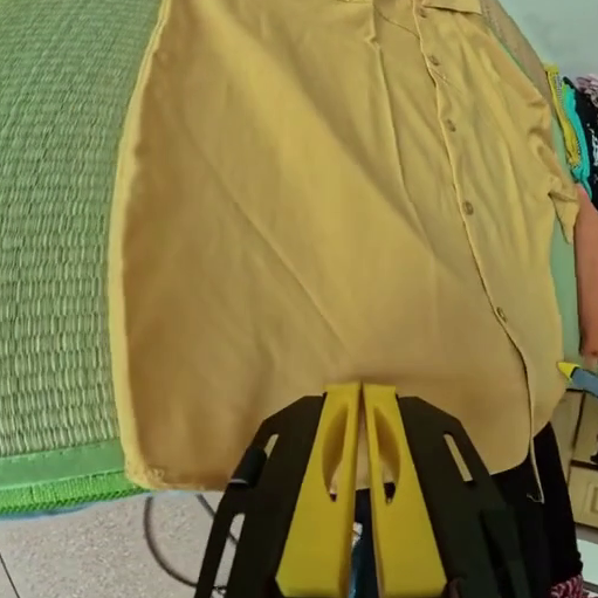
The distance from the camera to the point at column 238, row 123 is 19 centimetres.
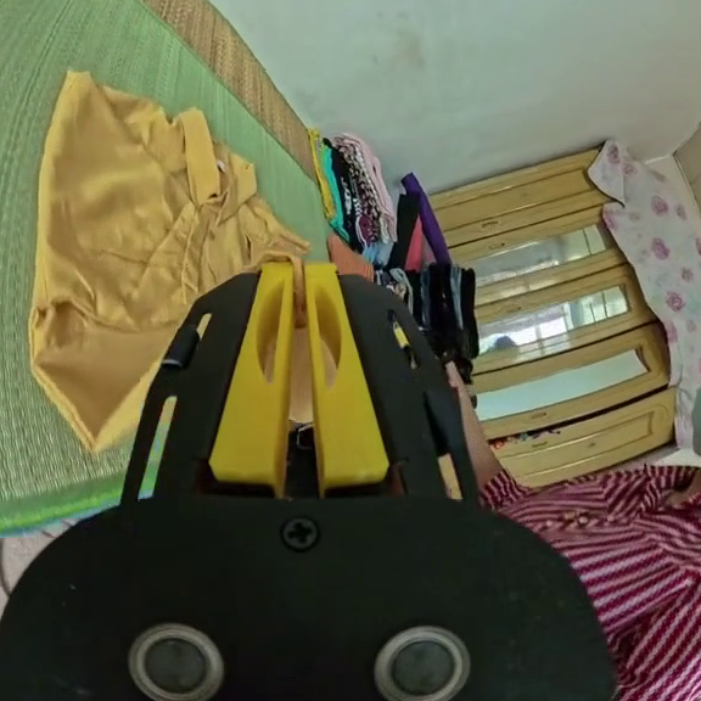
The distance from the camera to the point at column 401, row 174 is 147 centimetres.
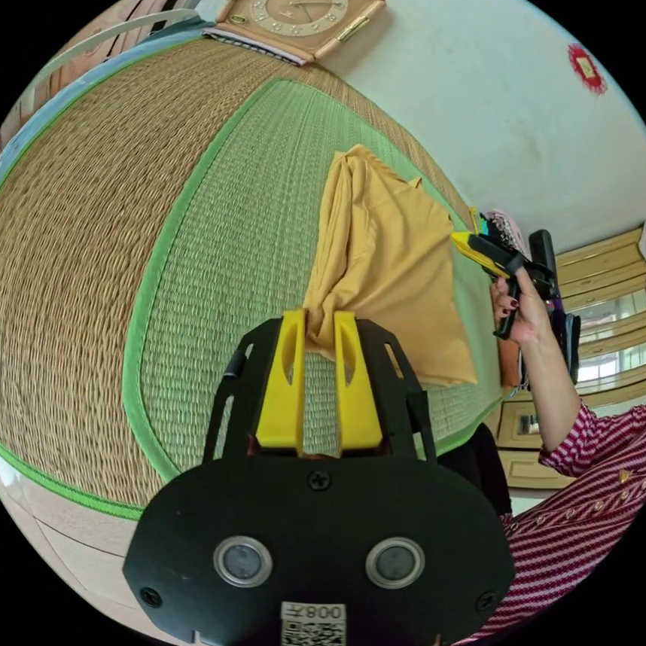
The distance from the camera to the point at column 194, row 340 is 13 centimetres.
